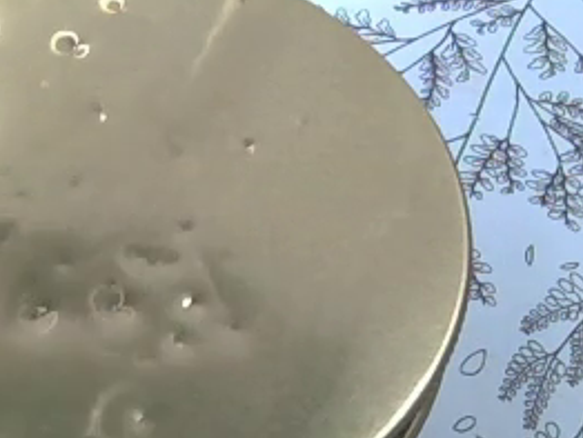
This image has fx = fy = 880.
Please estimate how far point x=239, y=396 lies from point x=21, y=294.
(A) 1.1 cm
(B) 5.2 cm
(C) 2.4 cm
C
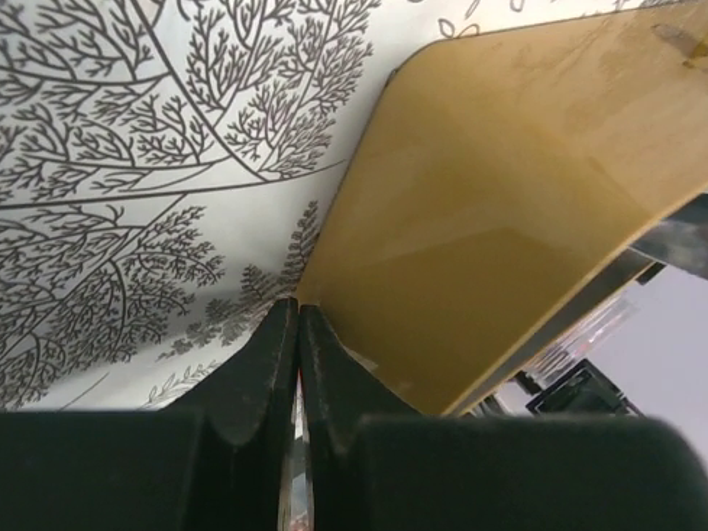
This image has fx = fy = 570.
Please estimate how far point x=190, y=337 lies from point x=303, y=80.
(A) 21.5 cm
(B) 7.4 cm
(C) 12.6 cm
B
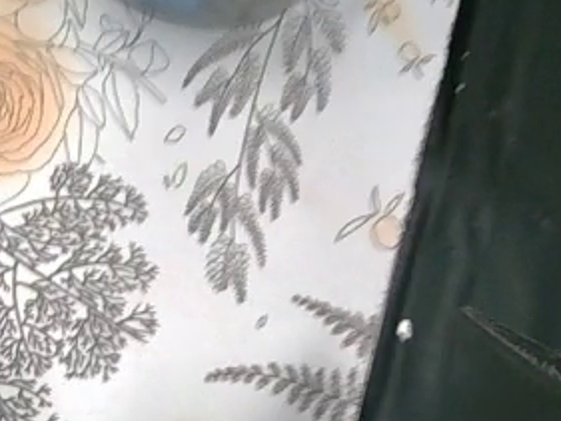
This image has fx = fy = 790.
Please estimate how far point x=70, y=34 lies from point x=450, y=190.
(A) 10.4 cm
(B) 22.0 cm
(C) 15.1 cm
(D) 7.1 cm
A
